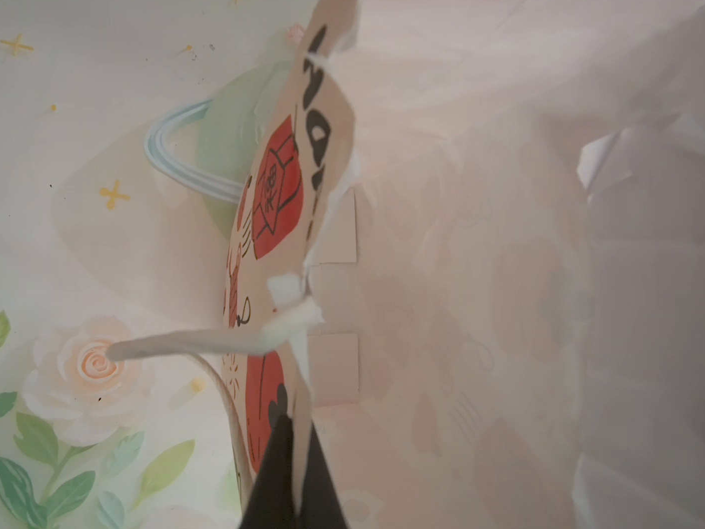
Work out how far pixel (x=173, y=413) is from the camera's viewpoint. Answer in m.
~0.279 metres

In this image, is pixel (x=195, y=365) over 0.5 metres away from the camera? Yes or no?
no

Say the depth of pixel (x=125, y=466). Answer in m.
~0.265 metres

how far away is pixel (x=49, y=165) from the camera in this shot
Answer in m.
~0.236 metres

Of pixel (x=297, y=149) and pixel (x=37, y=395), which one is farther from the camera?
pixel (x=37, y=395)

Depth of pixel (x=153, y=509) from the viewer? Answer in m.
~0.275 metres

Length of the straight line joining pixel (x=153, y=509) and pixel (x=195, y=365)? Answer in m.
~0.117 metres

